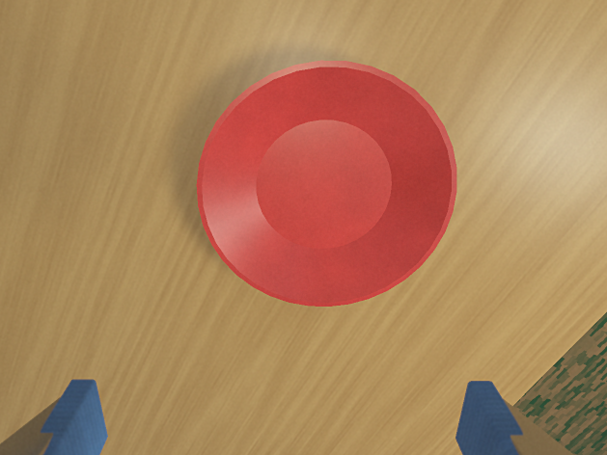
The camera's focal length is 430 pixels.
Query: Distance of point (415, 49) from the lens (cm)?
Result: 22.9cm
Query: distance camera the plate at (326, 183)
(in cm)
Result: 25.4cm
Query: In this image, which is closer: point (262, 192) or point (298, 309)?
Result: Point (262, 192)
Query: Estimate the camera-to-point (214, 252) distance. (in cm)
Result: 27.6cm
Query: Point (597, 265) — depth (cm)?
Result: 28.4cm
